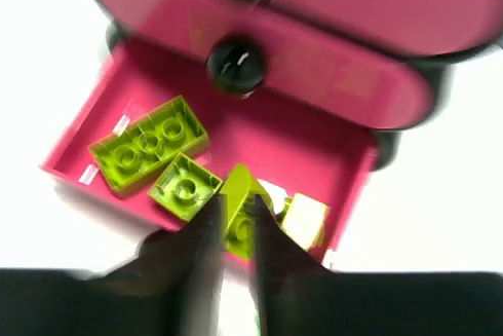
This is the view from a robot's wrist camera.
Poking the lime yellow-green lego seen at (x=131, y=157) so it moves toward the image's vertical centre line: left or right side?
[A] right [B] left

[B] left

To lose sight of the lime yellow-green lego seen at (x=131, y=157) as quickly as possible by panning, which way should the camera go, left or right?
[A] left [B] right

[B] right

